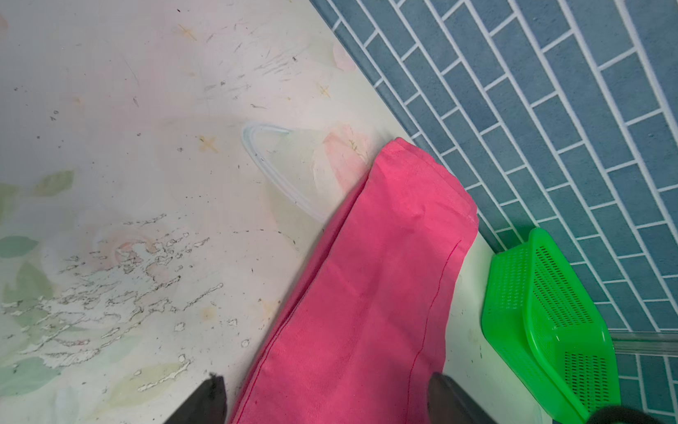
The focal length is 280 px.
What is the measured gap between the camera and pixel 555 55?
1.397 ft

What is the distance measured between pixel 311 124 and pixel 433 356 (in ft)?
1.209

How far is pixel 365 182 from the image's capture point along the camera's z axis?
43.5cm

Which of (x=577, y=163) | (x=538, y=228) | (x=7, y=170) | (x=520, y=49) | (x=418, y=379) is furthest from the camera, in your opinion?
(x=538, y=228)

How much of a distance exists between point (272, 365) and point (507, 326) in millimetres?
416

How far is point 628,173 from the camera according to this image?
47.3 centimetres

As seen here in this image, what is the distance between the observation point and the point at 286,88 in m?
0.399

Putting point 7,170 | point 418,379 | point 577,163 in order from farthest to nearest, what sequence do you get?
1. point 577,163
2. point 418,379
3. point 7,170

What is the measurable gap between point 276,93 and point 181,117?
0.135 meters

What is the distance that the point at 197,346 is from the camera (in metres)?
0.245

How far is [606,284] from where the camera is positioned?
0.611 meters

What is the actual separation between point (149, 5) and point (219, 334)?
34.7 centimetres

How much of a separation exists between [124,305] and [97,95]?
18.5 cm

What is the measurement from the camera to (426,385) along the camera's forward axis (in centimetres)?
38.5

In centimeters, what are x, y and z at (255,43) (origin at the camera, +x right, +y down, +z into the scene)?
(-11.8, -21.9, 38.8)

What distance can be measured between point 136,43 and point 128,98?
0.065m

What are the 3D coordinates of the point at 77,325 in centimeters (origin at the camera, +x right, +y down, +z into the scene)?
(-20.3, 8.2, 20.1)

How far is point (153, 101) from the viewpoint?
0.283 m

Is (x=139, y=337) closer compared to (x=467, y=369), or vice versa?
(x=139, y=337)

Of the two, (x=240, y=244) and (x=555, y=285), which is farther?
(x=555, y=285)

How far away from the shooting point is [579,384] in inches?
24.17

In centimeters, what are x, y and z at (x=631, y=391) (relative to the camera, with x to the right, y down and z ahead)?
(61.2, 35.1, 59.3)

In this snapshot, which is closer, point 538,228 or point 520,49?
point 520,49
